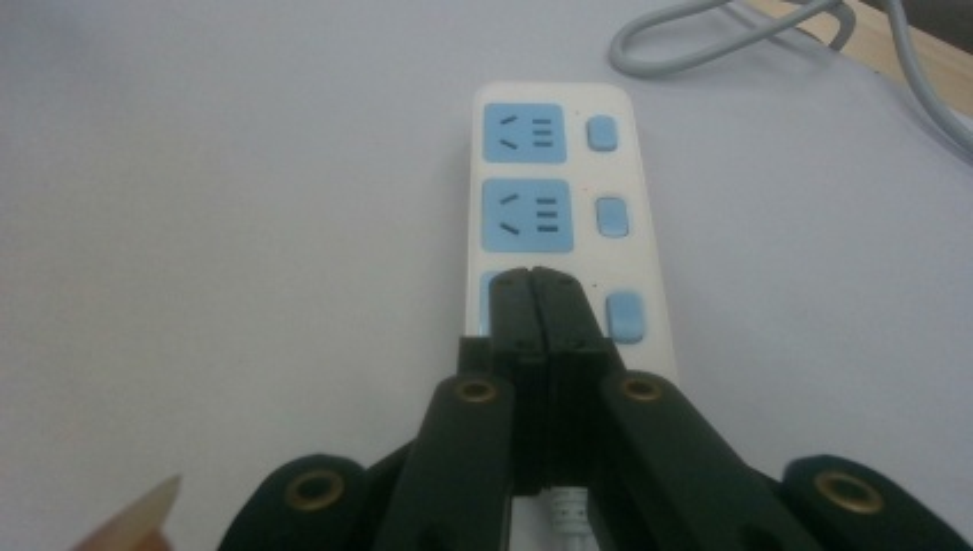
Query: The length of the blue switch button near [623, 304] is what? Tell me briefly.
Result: It comes to about 18 mm.
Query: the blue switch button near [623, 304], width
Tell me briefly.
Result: Roughly 13 mm.
